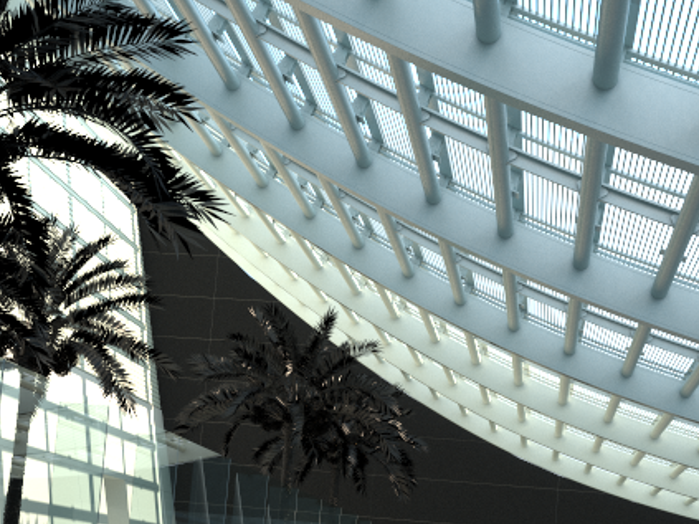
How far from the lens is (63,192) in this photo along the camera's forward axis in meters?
36.8

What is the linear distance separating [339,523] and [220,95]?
1452cm

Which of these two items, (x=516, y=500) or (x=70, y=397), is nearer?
(x=70, y=397)

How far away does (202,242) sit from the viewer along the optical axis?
144 feet

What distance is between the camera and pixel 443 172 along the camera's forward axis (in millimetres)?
17529

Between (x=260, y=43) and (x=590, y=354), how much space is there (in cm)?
968

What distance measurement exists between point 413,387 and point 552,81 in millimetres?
30682

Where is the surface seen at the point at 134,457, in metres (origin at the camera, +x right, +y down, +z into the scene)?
(-2.27, 2.05, 15.04)

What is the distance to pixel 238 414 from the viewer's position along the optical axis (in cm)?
4257

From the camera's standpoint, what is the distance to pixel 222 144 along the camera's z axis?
80.4 ft

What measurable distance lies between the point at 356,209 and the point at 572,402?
9.70 metres

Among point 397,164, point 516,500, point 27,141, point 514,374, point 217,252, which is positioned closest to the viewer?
point 27,141

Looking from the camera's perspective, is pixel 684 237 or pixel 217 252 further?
pixel 217 252

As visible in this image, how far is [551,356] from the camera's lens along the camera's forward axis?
2298 centimetres

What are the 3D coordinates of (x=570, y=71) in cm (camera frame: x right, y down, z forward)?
(166, -140, 1128)

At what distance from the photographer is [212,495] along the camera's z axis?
61.1ft

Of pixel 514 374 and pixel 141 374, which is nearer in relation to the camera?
pixel 514 374

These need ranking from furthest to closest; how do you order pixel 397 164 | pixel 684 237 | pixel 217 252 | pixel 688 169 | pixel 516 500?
pixel 217 252 > pixel 516 500 > pixel 397 164 > pixel 684 237 > pixel 688 169

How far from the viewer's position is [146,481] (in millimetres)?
15506

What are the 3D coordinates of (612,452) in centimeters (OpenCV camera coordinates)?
(630, 455, 3445)

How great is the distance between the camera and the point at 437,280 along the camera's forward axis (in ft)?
77.1

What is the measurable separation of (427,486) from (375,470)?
1575mm

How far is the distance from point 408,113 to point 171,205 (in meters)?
3.24
